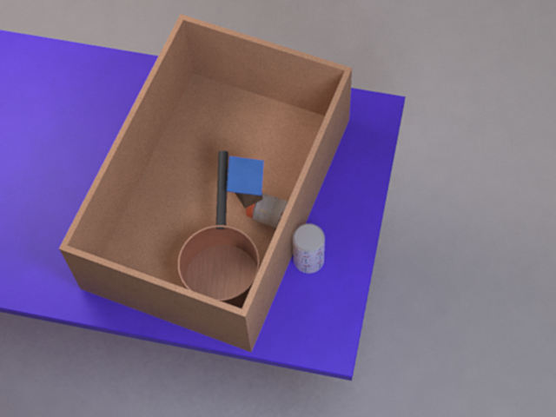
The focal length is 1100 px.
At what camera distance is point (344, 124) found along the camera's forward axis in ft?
8.197

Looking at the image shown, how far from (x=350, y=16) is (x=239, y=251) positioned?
127.6cm

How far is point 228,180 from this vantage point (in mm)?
2323

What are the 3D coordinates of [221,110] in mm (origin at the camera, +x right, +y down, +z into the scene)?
(-130, -227, 2560)

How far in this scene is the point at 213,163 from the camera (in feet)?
8.206

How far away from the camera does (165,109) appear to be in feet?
8.190

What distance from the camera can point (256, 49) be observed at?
2.401 metres

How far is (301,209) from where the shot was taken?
2.316m

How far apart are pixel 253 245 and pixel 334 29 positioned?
128.4cm

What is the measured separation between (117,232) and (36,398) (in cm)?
73.2

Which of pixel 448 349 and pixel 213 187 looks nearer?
pixel 213 187

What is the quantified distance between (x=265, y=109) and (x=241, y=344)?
583 millimetres

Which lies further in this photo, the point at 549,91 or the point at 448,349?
the point at 549,91

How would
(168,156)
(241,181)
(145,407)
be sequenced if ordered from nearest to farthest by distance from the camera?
(241,181), (168,156), (145,407)

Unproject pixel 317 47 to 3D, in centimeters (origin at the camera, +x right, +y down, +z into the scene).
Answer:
(12.1, -49.5, 338.2)

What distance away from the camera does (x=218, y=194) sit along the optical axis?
7.709 feet

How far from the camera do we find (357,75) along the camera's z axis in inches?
131.27
